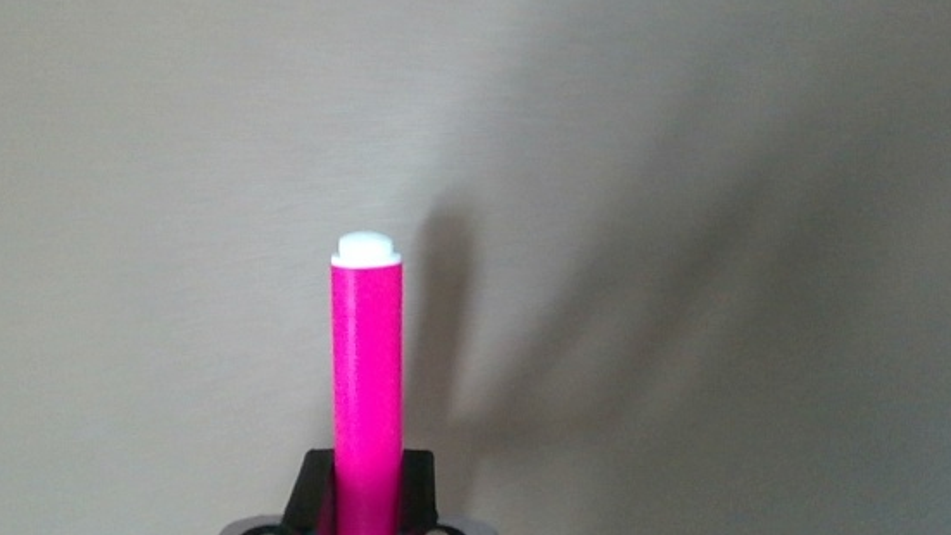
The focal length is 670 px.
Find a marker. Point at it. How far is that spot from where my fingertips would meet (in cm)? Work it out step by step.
Where the fingertips would meet: pixel (367, 491), depth ≈ 16.4 cm
Marker: pixel (365, 370), depth ≈ 14.0 cm
Forward = object depth − fingertip depth = 14.0 − 16.4 = -2.4 cm
Right of the fingertips ≈ 0.1 cm
Down from the fingertips ≈ -3.5 cm
Distance = √(forward² + right² + down²) = √((-2.4)² + 0.1² + (-3.5)²) = 4.2 cm
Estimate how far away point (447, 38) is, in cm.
17.6
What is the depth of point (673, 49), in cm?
16.8
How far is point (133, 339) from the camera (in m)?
0.20
